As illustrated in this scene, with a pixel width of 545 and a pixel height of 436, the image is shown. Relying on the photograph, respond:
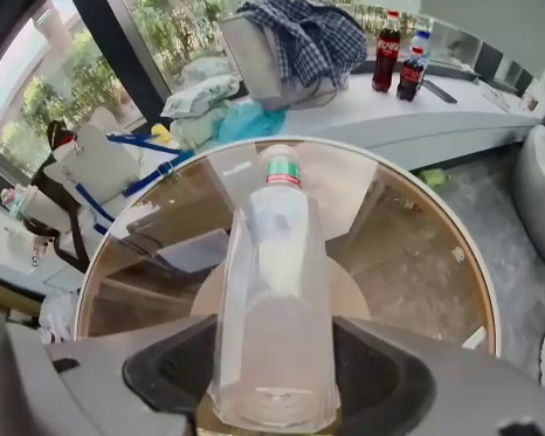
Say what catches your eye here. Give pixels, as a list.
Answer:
- checked cloth [297,21]

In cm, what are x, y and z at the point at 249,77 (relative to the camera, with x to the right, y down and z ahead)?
(-5.4, -33.1, 35.7)

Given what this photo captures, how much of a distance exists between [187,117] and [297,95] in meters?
0.265

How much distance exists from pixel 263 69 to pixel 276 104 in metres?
0.097

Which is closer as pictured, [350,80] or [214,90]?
[214,90]

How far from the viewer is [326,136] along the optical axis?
1.265 feet

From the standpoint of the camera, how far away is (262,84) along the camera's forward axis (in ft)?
1.203

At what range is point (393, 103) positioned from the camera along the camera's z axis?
0.391 m

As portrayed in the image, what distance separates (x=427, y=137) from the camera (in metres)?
0.467

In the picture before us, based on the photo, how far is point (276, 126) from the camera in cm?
39.6

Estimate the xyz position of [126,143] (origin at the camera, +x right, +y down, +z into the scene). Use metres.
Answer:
(-0.363, -0.194, 0.355)

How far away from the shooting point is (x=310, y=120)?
1.285ft

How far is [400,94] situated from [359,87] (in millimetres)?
123

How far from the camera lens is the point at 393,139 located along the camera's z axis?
0.447 m

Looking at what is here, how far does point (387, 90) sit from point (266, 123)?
15.73 inches

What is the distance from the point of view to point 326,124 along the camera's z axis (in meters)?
0.376
